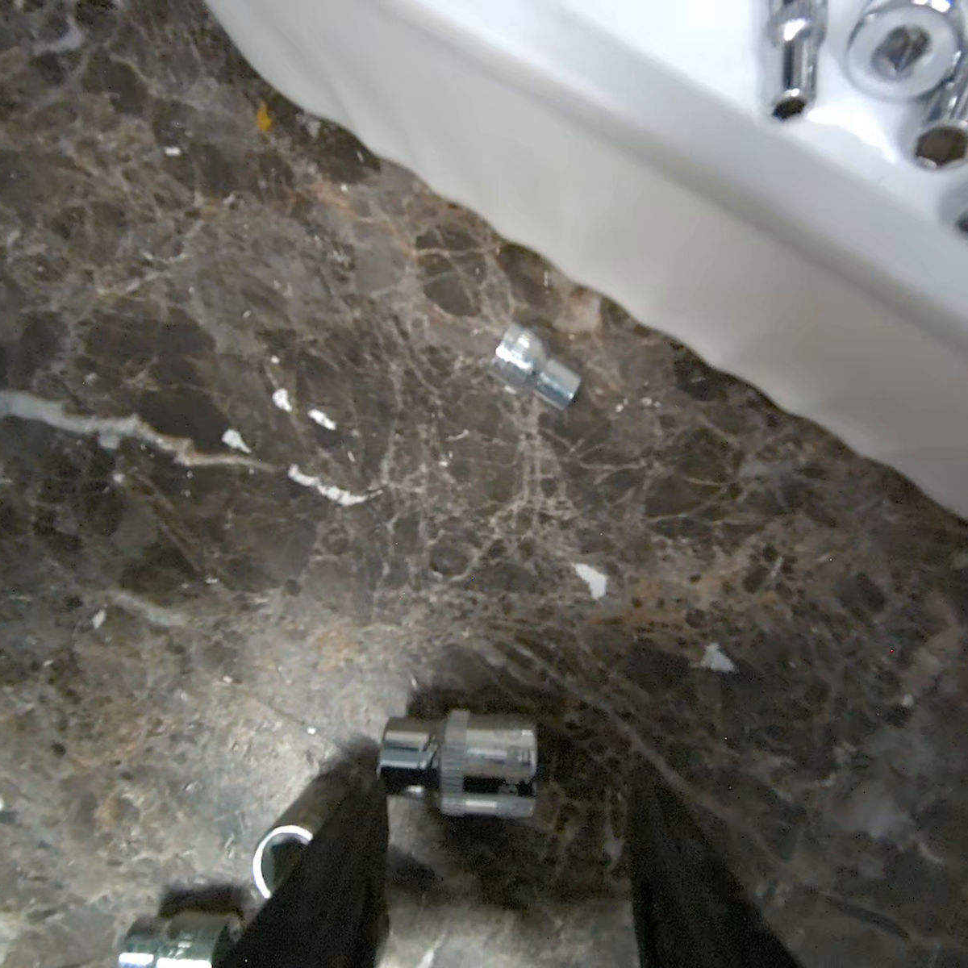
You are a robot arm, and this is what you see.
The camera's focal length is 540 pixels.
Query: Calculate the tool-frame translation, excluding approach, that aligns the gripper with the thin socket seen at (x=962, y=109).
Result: right by 8.6 cm and up by 10.3 cm
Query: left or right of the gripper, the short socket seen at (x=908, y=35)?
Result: right
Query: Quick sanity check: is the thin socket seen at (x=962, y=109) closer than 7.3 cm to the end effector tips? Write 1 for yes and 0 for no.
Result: 0
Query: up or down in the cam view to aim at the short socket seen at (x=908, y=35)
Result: up
